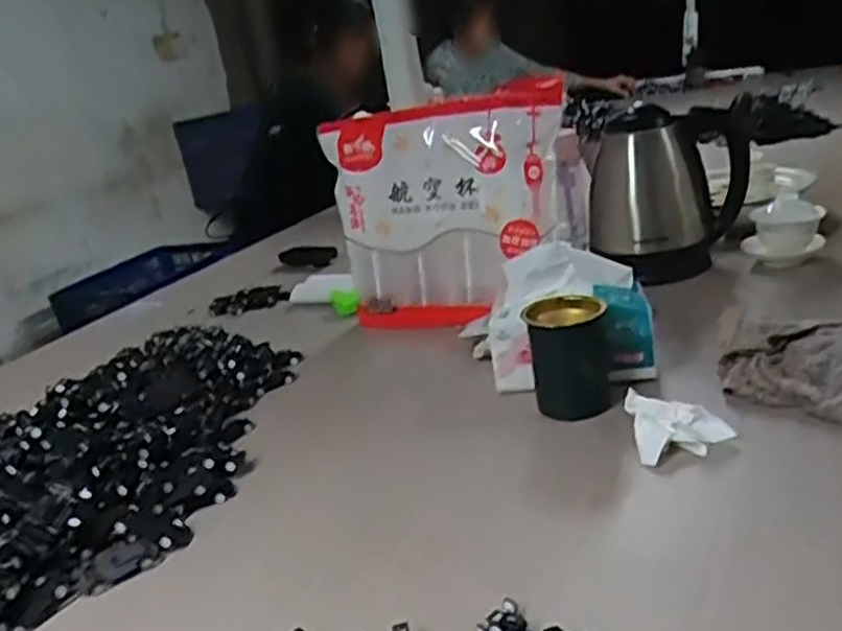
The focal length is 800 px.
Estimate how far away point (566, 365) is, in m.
0.739
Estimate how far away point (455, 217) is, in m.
0.980
